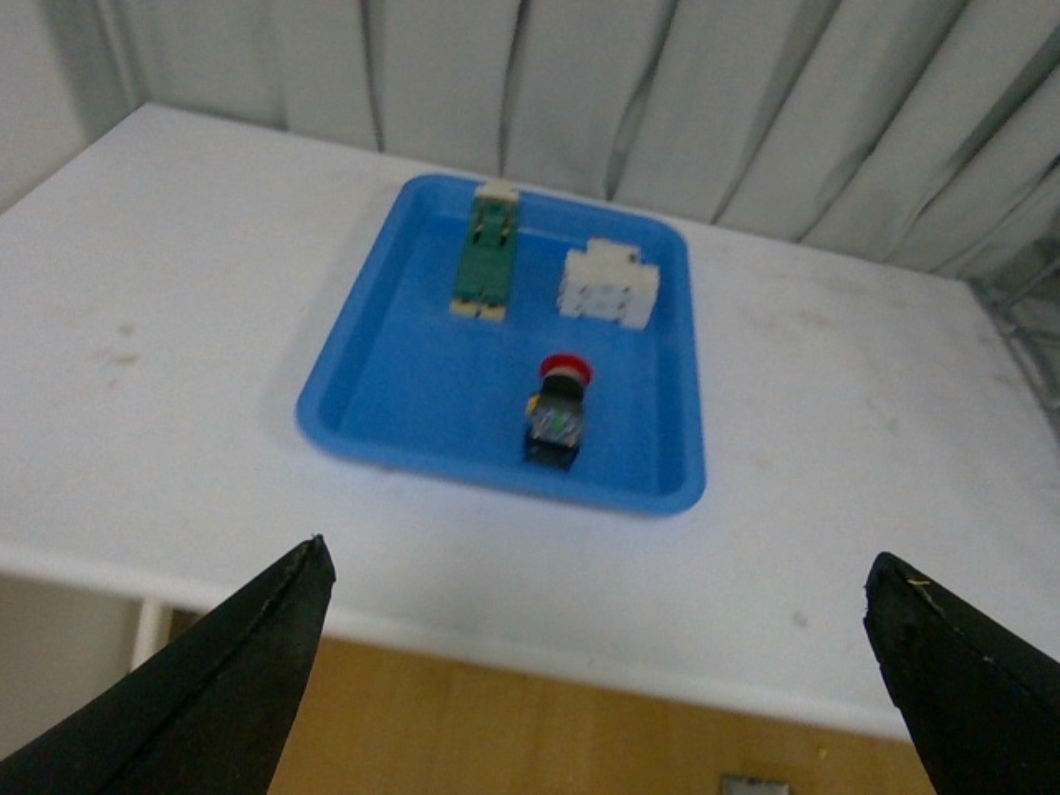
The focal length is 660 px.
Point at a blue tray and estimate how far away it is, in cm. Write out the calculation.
Pixel: (418, 388)
Endpoints: (345, 305), (695, 376)
Apparent span = √((695 - 345)² + (376 - 305)²) = 357 px
True span ≈ 25.3 cm
Depth = focal length · true span / apparent span = 660 · 25.3 / 357 = 46.8 cm
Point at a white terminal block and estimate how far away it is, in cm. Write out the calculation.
Pixel: (608, 285)
Endpoints: (564, 273), (657, 291)
Apparent span = √((657 - 564)² + (291 - 273)²) = 95 px
True span ≈ 7.4 cm
Depth = focal length · true span / apparent span = 660 · 7.4 / 95 = 51.4 cm
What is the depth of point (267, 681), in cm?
8.1
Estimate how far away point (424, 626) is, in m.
0.355
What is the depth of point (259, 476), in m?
0.399
